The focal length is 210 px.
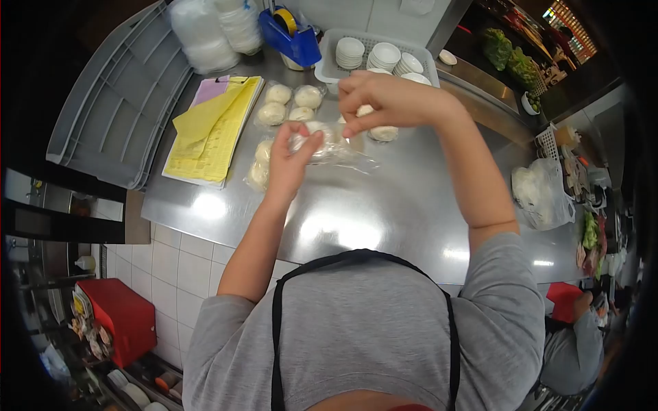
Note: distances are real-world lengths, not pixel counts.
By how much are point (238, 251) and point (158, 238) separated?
156.9 cm

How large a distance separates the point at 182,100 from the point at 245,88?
0.840ft

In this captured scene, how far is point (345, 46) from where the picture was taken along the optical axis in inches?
17.31

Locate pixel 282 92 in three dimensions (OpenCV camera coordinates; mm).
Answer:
(-114, -284, 453)

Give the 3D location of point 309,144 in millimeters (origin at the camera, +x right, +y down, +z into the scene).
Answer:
(-26, -87, 275)

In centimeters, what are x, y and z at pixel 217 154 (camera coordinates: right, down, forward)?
(-27.3, -13.2, 45.6)

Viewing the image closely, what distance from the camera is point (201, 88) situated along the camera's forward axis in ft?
1.573

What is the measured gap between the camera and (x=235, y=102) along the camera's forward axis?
486 millimetres

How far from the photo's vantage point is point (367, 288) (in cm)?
21.8

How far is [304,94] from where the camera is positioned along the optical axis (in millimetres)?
451

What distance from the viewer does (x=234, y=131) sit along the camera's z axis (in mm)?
460

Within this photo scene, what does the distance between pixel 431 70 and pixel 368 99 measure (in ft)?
1.429

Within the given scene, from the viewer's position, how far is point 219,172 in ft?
1.475

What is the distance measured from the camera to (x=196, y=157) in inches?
18.02

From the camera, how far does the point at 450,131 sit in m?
0.173
